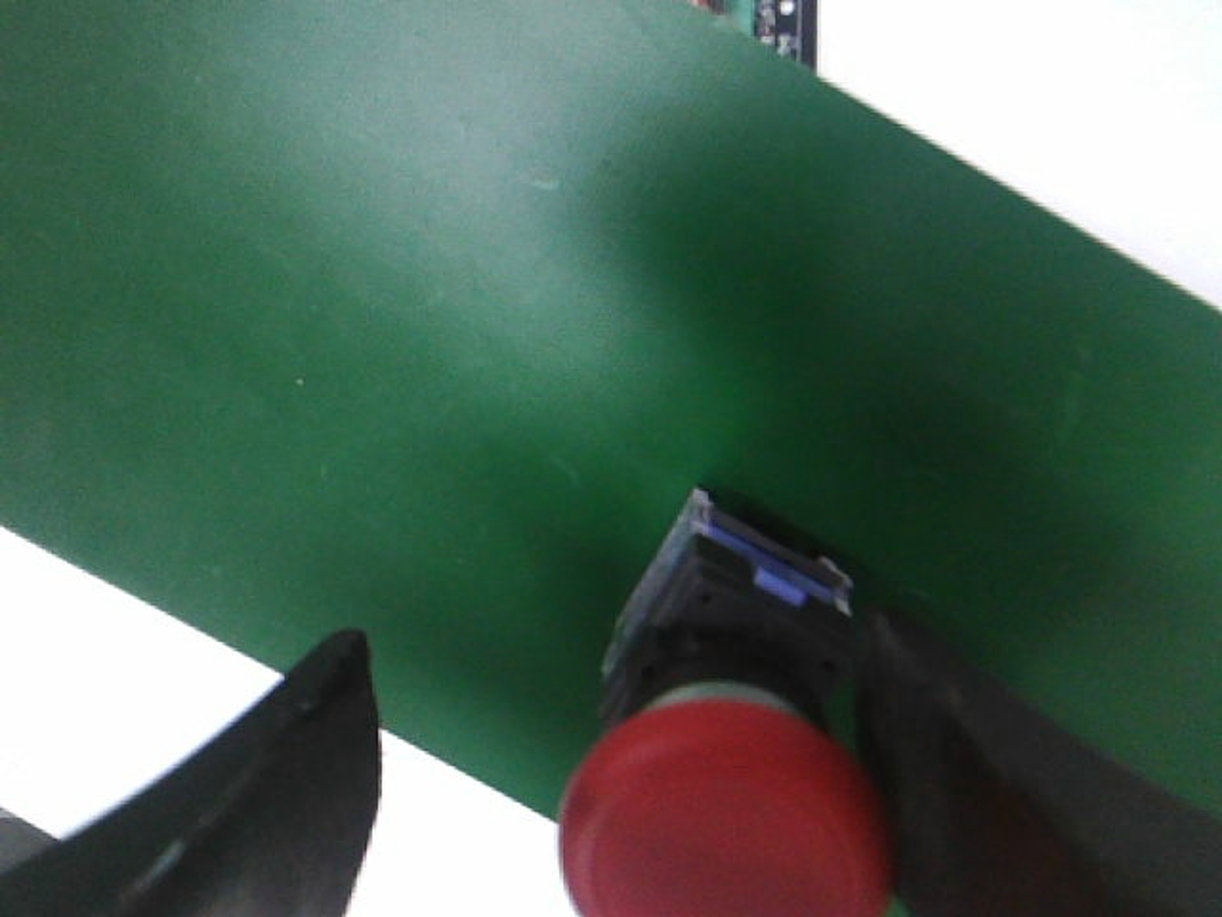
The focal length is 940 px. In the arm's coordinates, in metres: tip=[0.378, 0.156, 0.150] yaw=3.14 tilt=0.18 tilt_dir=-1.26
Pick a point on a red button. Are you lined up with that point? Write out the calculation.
Red button: pixel (715, 807)
Going straight down, the gripper lands at: (629, 694)
Gap right in the image ≈ 0.010 m
Gap up in the image ≈ -0.005 m
Image right, in the arm's axes = (cos(yaw), sin(yaw)) = (cos(3.14), sin(3.14)) = (-1.000, 0.002)
Image up, in the arm's axes = (-sin(yaw), cos(yaw)) = (-0.002, -1.000)
Move = gap right × image right + gap up × image up = 0.010 × (-1.000, 0.002) + (-0.005) × (-0.002, -1.000) = (-0.010, 0.005) m
Target = tip + move = (0.378, 0.156) + (-0.010, 0.005) = (0.368, 0.161) m
Distance to move = √((-0.010)² + 0.005²) = 0.011 m
Lined up (within 0.02 m)? 0.011 < 0.02, so yes
